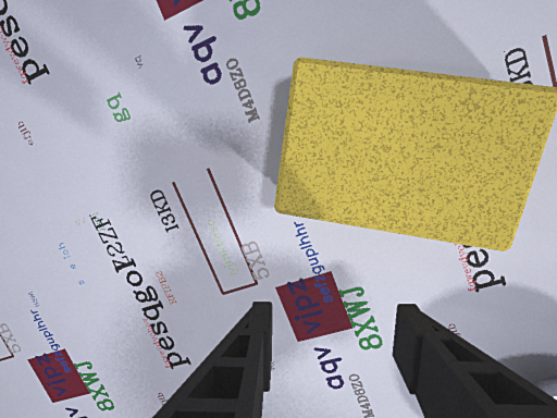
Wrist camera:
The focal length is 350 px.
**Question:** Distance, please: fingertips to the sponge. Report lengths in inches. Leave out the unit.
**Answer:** 2.6

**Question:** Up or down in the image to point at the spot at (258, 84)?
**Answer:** up

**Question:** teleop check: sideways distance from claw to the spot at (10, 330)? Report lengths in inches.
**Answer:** 7.2 left

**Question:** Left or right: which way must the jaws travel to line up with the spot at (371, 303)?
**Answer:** right

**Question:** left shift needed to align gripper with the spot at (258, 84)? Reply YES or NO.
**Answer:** YES

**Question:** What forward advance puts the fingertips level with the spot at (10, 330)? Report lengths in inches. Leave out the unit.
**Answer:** 3.3

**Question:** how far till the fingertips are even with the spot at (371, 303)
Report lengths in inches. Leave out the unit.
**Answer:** 2.2

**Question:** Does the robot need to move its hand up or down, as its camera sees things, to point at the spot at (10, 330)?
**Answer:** down

